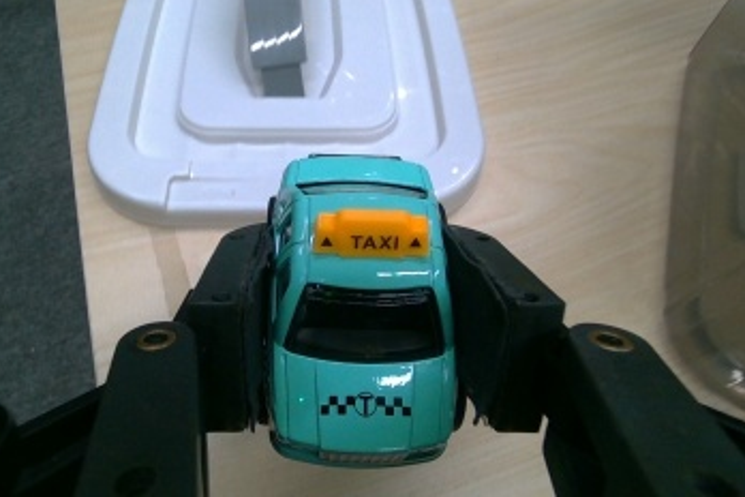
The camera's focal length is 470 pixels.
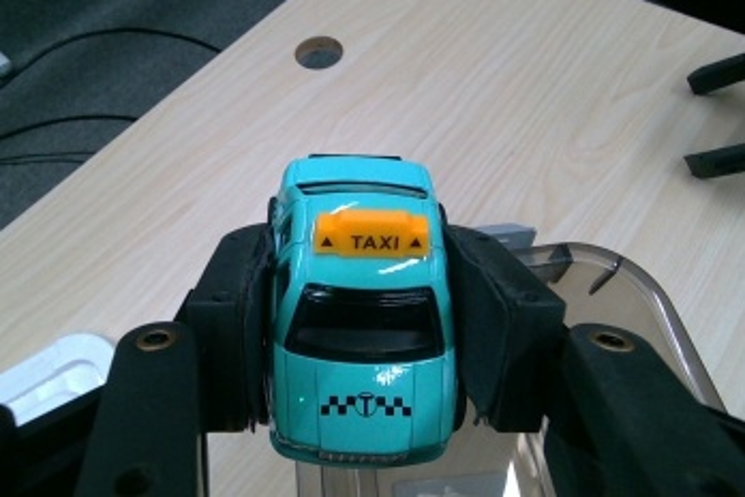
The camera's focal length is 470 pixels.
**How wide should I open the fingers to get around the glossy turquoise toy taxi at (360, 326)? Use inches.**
1.3

